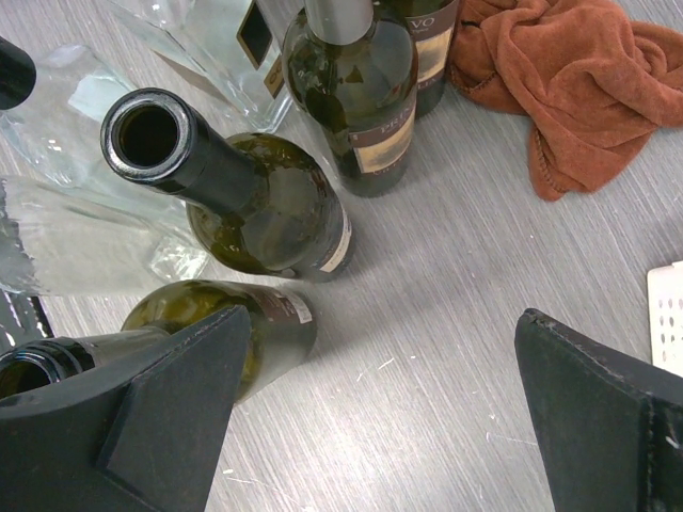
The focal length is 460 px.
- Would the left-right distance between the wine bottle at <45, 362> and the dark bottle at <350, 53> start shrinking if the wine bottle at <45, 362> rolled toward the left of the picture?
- no
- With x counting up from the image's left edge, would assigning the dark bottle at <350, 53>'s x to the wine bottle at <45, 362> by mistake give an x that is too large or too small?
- too large
